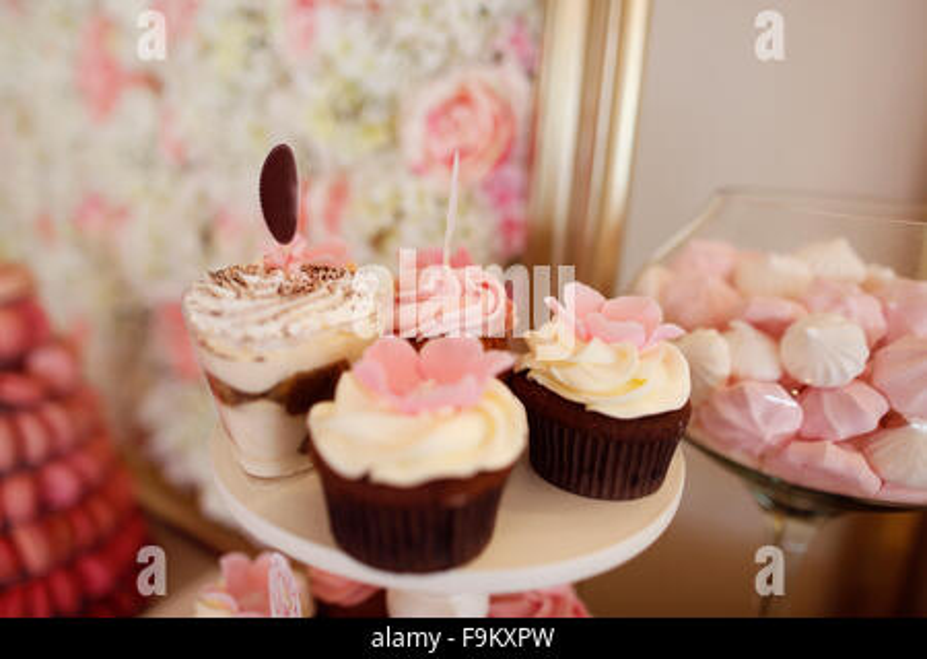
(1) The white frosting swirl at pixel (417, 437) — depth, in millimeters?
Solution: 256 millimeters
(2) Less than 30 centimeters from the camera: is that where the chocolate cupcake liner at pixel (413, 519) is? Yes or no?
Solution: yes
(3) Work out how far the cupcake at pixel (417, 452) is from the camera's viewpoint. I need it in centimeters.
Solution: 25.2 centimeters
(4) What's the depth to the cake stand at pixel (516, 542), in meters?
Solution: 0.285 meters
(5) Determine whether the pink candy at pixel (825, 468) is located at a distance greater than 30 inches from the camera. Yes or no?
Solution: no
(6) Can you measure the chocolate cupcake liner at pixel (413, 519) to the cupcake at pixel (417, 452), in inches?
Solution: 0.9 inches
